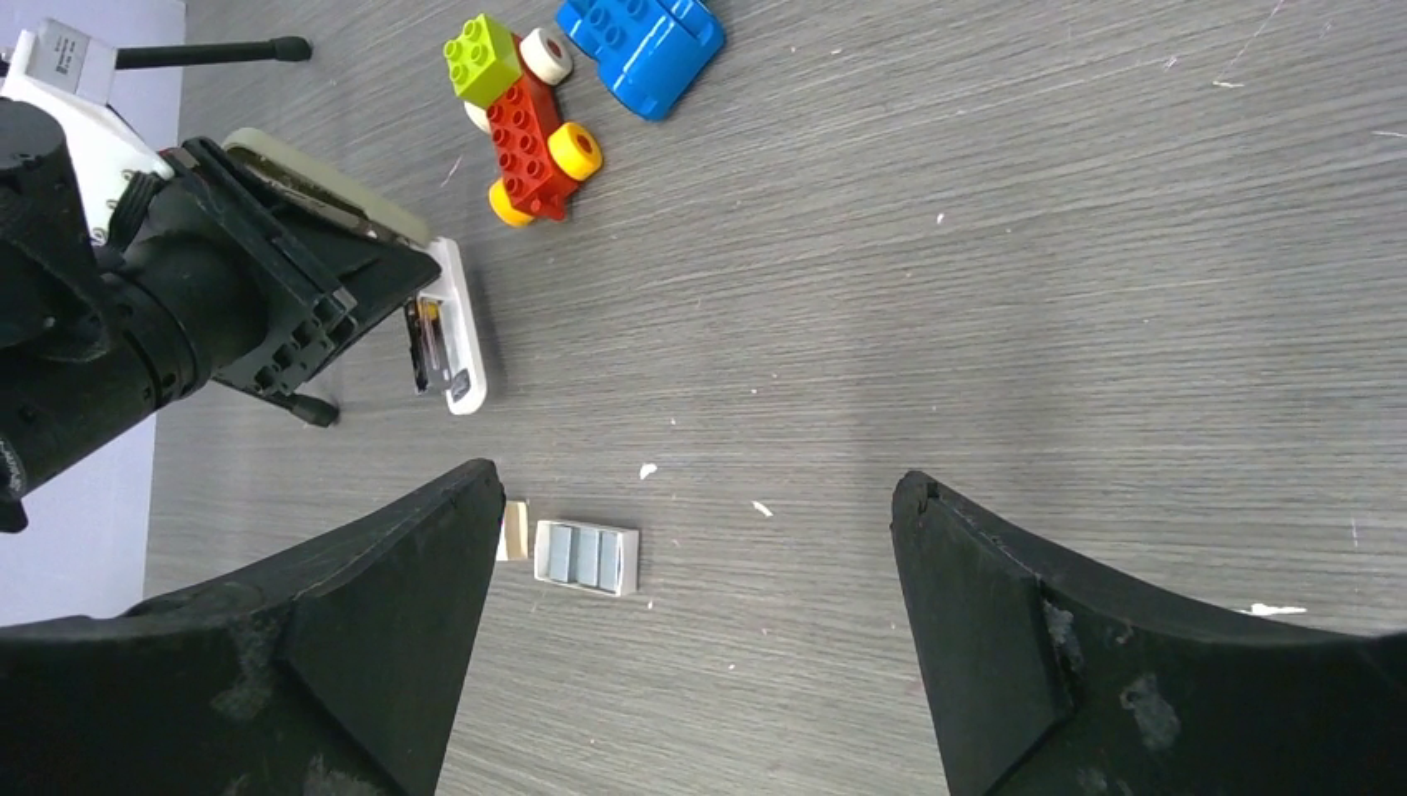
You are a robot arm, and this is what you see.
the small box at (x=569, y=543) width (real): 1.2 inches
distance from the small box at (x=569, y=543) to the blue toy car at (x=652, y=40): 9.3 inches
